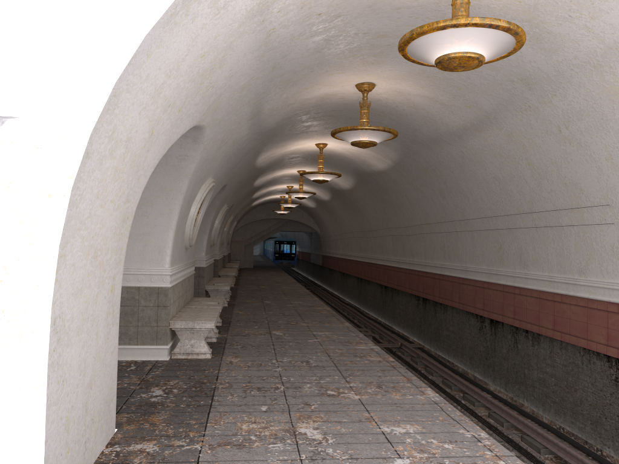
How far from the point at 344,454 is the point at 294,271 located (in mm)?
45479

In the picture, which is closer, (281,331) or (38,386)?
(38,386)

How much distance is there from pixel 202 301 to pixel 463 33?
7103mm

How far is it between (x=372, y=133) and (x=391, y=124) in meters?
2.52

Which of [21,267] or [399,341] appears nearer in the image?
[21,267]

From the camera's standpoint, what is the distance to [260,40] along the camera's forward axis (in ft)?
16.0

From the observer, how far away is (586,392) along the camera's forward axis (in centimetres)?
734

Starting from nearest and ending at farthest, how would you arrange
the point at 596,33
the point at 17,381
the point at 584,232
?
the point at 17,381 < the point at 596,33 < the point at 584,232

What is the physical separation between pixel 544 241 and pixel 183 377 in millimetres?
5621

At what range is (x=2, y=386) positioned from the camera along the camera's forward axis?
14.4 feet

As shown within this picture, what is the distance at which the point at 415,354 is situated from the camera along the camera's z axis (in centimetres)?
1242

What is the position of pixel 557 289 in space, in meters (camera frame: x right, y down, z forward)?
(3.65, 0.85, 7.88)

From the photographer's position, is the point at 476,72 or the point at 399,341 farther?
the point at 399,341

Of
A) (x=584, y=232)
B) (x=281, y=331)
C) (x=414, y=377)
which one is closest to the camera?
(x=414, y=377)

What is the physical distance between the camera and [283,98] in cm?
770

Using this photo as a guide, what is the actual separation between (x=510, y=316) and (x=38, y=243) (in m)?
7.62

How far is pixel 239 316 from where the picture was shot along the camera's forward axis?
456 inches

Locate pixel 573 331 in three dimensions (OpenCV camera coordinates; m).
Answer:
(3.69, 1.40, 7.48)

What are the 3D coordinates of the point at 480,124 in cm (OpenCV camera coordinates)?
(257, -162, 803)

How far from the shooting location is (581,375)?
7.46 metres

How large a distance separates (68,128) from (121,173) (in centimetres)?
177

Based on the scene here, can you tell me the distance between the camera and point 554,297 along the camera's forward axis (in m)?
7.98

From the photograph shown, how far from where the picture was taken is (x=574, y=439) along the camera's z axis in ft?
24.5
